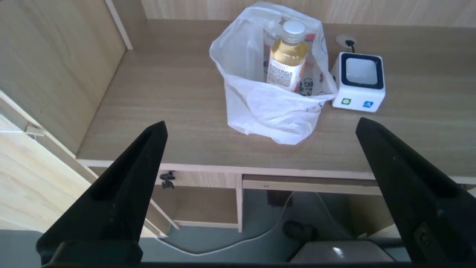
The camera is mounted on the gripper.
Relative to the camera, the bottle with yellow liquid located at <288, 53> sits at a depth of 41.0 cm.
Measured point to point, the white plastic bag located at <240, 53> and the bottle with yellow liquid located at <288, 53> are 18.1 cm apart.
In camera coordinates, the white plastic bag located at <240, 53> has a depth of 56.4 cm.
